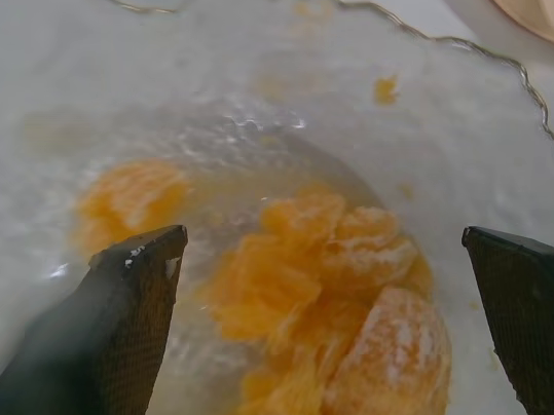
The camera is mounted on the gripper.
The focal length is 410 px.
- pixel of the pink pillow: not in this picture
- the spot at pixel (278,286) distance from viewpoint: 12.6 cm
- the peeled orange segments at (319,308) depth (from camera): 12.8 cm
- sensor-to-spot at pixel (357,101) distance: 17.5 cm
